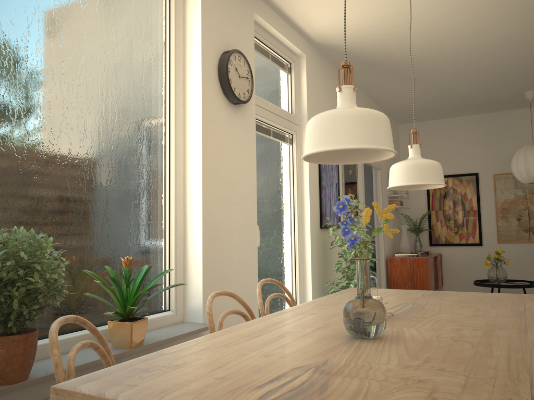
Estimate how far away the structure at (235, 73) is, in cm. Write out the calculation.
Edges: (230, 50), (242, 104)
True size ≈ 37.9 cm
Apparent size = √((242 - 230)² + (104 - 50)²) = 55 px
Focal length ≈ 460 px
Distance = focal length × true size / apparent size = 460 × 37.9 / 55 = 317.0 cm
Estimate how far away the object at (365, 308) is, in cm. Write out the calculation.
Edges: (373, 201), (363, 337)
True size ≈ 37.6 cm
Apparent size = √((373 - 363)² + (337 - 201)²) = 136 px
Distance = focal length × true size / apparent size = 460 × 37.6 / 136 = 127.2 cm
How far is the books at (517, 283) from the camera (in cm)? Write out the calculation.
Edges: (501, 283), (530, 283)
True size ≈ 38.1 cm
Apparent size = 530 - 501 = 29 px
Distance = focal length × true size / apparent size = 460 × 38.1 / 29 = 604.3 cm
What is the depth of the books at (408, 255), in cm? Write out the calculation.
Edges: (394, 255), (419, 255)
True size ≈ 35.6 cm
Apparent size = 419 - 394 = 25 px
Distance = focal length × true size / apparent size = 460 × 35.6 / 25 = 655.0 cm
